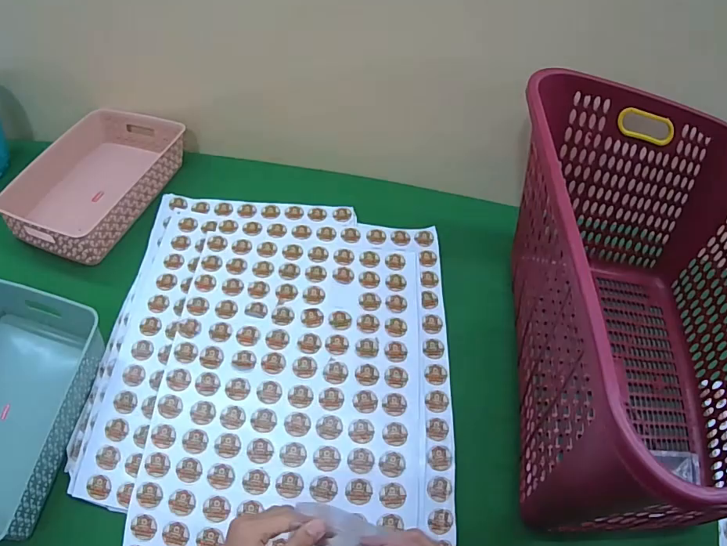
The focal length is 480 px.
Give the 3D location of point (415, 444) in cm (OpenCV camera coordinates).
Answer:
(6.7, 20.4, 55.1)

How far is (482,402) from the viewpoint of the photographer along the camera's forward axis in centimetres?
58.7

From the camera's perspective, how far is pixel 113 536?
16.71 inches

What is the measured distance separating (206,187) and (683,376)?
0.859 m

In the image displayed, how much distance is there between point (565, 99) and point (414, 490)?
21.37 inches

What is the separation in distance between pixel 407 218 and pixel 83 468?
0.604 metres

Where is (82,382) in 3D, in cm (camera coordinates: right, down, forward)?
(-33.9, 13.4, 50.2)

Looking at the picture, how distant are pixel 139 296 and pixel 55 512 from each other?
324 millimetres

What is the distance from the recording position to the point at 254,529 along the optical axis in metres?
0.307

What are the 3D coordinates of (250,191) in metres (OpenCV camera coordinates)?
(-0.192, -0.140, 0.798)

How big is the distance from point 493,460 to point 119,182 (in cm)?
75.2

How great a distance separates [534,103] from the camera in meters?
0.524

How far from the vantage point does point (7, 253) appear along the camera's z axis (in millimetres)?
665

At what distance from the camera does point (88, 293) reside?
610 millimetres

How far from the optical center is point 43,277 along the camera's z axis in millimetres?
627

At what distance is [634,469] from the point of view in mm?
246

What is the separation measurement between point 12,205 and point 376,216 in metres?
0.614

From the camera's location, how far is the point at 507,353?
633 mm
